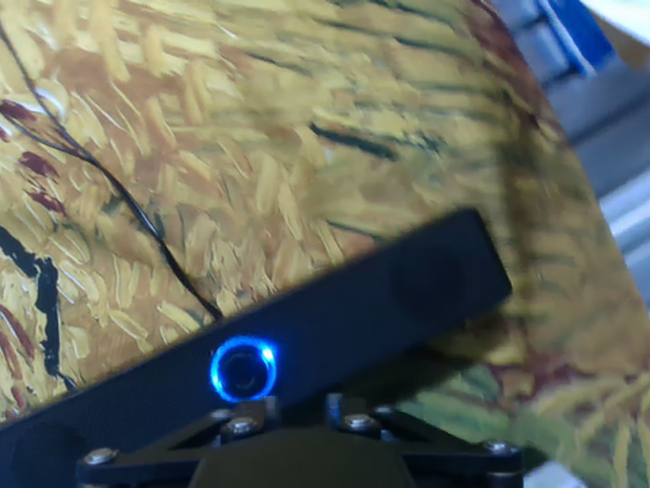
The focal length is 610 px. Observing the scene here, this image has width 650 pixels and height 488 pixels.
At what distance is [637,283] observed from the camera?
409 mm

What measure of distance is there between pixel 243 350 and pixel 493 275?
14.6 cm

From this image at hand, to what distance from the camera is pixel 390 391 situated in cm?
39.5

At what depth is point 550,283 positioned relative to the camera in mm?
403

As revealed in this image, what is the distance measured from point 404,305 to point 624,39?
7.46 inches

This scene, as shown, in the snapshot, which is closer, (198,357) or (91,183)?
(198,357)

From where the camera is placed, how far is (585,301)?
0.405 m

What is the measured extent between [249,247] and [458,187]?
0.463ft

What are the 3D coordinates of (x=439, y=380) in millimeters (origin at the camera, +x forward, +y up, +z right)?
(398, -88, 74)

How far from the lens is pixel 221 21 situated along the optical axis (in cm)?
39.5

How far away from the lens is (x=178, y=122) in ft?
1.287

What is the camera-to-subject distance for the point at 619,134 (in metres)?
0.411

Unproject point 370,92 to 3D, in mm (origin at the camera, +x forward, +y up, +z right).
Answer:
(399, 99, 30)

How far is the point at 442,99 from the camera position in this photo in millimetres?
402

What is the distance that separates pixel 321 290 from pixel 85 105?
0.196 meters

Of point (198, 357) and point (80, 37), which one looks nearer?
point (198, 357)

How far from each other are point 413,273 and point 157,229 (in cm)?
16.5

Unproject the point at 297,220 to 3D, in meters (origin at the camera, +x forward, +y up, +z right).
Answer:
(0.394, 0.015, -0.018)

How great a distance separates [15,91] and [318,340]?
0.250 meters

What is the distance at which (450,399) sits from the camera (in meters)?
0.397

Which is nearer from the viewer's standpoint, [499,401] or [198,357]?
[198,357]
